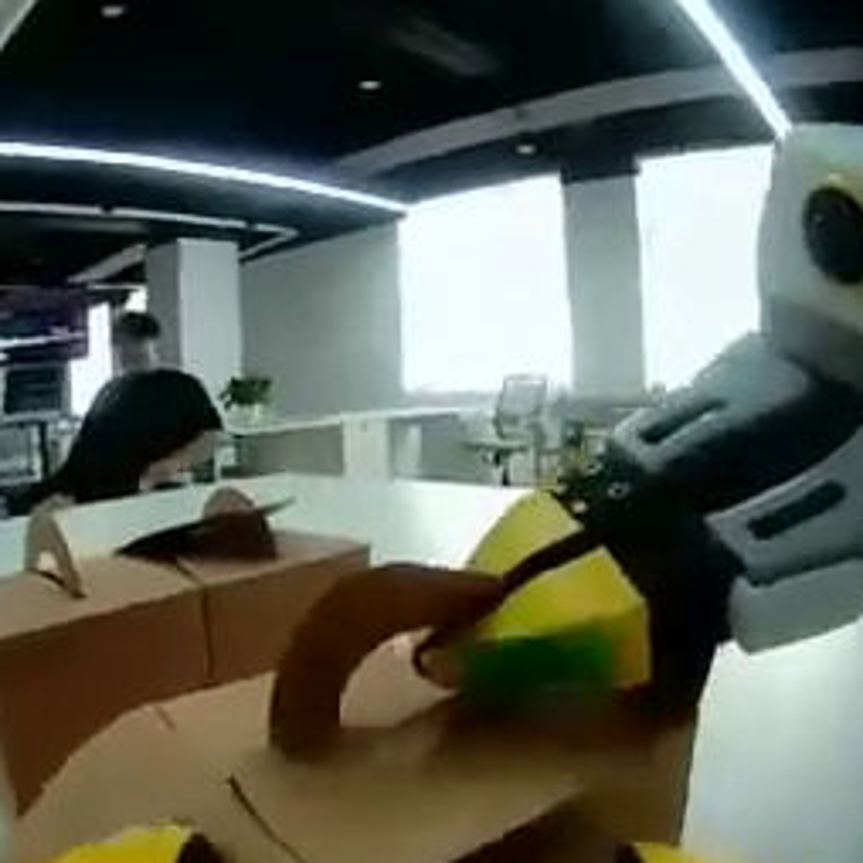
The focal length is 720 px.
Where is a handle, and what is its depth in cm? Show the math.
Location: (389, 599)
Edges: (269, 725), (446, 567)
Size in pixels = √((446 − 269)² + (725 − 567)²) = 237 px
Actual size ≈ 4.9 cm
Depth = focal length × actual size / size in pixels = 720 × 4.9 / 237 = 14.9 cm
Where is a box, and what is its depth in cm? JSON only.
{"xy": [419, 851], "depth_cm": 11.0}
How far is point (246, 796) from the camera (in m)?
0.125
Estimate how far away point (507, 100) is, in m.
3.694
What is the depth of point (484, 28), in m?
2.837
